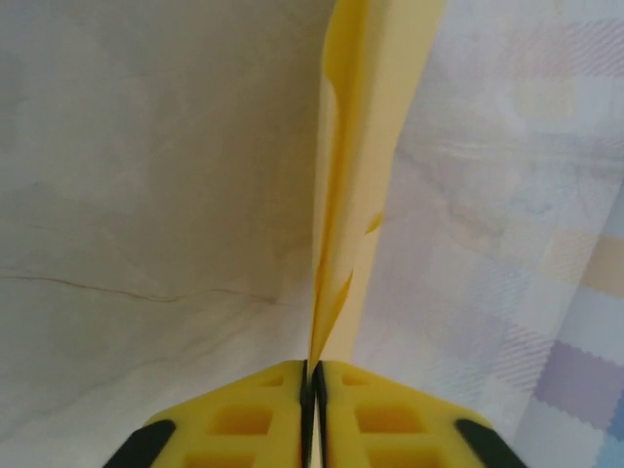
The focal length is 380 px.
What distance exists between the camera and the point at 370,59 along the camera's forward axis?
136 millimetres

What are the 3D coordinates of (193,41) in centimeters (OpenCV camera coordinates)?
(-2.8, -4.8, 9.3)

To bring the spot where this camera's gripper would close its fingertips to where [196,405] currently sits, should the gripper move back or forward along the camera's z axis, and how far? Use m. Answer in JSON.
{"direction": "back", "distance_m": 0.025}

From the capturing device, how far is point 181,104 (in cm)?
9.5

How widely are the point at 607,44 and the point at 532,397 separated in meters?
0.447

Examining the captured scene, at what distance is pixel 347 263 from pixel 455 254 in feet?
0.324

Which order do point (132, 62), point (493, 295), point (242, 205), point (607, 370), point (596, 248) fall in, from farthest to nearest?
point (596, 248) → point (607, 370) → point (493, 295) → point (242, 205) → point (132, 62)

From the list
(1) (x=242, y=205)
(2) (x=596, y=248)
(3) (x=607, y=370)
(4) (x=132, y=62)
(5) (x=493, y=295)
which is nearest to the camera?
(4) (x=132, y=62)

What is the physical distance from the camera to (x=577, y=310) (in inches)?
21.64

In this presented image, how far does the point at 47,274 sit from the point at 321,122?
0.295 ft

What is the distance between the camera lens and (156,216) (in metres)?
0.098

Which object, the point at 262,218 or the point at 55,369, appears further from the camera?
the point at 262,218

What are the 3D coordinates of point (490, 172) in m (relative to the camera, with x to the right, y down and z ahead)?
(0.109, -0.038, 0.227)

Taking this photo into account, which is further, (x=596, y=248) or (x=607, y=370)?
(x=596, y=248)

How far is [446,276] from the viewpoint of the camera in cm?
22.1

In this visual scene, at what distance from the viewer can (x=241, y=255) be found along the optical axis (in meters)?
0.119

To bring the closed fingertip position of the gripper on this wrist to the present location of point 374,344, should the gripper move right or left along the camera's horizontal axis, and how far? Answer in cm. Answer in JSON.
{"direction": "right", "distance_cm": 3.2}

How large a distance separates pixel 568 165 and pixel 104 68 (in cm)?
37.2

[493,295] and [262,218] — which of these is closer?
[262,218]

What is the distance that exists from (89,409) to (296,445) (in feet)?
0.228

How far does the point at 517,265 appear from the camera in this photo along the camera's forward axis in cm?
30.6

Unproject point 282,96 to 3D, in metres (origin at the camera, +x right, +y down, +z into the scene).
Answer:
(-0.008, -0.042, 0.114)

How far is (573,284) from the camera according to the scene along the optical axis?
476mm

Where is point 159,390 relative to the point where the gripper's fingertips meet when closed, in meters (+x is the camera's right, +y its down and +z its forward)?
(-0.045, 0.010, 0.019)

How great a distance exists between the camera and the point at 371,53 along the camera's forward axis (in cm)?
13.5

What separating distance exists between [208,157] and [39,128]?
3.8 centimetres

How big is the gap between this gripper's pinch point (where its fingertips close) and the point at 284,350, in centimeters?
5.3
